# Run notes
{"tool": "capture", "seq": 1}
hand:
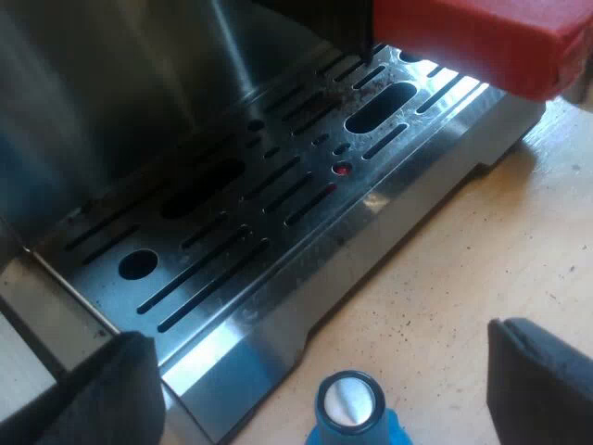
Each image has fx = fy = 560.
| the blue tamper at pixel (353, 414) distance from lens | 194 millimeters |
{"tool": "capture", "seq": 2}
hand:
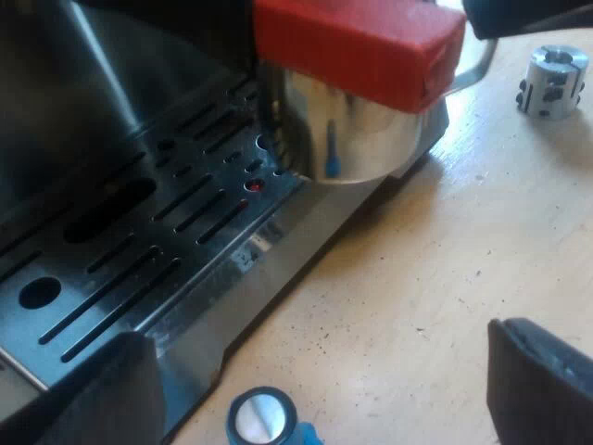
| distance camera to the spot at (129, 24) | 314 millimeters |
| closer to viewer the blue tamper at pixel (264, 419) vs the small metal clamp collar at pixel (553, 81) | the blue tamper |
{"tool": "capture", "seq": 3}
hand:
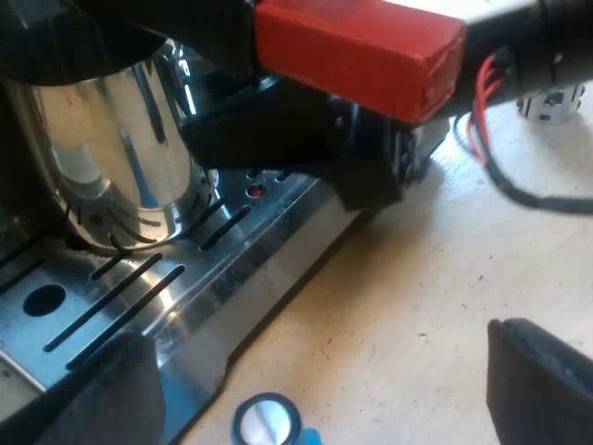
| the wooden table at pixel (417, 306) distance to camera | 310 millimeters |
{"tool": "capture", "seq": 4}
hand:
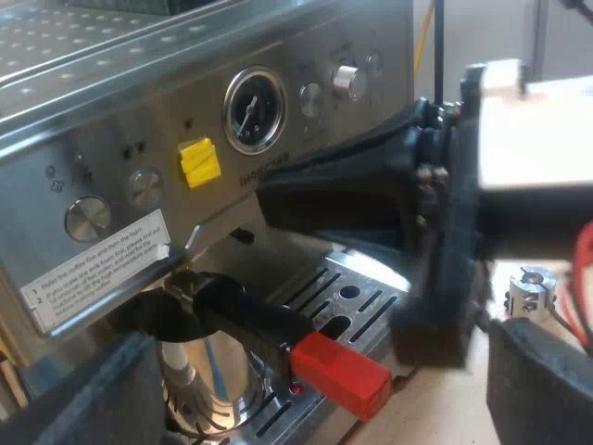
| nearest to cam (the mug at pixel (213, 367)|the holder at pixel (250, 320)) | the holder |
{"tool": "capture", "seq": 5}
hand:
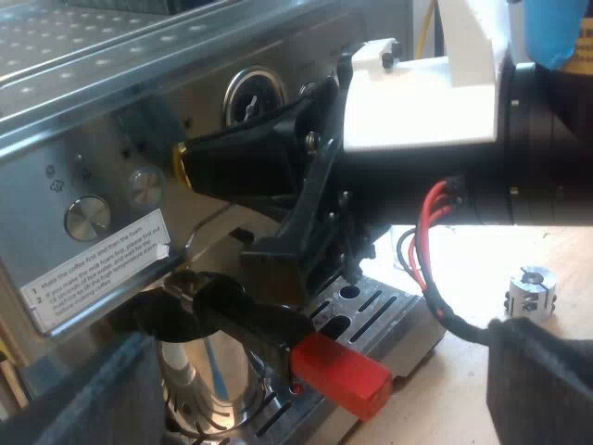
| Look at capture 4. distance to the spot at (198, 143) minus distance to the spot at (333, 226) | 48 millimeters |
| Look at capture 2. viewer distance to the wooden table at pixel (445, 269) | 323 millimeters |
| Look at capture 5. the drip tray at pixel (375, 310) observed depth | 487 millimeters |
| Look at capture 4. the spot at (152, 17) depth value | 314 millimeters |
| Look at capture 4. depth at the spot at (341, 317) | 487 millimeters |
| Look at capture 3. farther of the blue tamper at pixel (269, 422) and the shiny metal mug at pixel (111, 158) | the shiny metal mug |
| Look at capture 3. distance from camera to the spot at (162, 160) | 257 millimeters |
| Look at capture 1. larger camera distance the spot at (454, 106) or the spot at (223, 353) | the spot at (454, 106) |
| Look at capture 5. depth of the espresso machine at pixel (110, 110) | 234 millimeters |
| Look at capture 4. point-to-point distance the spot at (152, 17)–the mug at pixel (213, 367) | 220 millimeters |
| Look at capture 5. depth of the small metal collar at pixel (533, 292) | 512 millimeters |
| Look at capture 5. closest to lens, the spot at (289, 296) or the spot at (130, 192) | the spot at (289, 296) |
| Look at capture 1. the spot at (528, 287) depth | 302 millimeters |
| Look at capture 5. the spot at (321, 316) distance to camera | 491 millimeters |
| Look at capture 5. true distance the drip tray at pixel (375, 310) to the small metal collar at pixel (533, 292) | 148 millimeters |
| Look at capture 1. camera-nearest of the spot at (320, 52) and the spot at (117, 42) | the spot at (117, 42) |
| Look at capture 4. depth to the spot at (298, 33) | 303 millimeters |
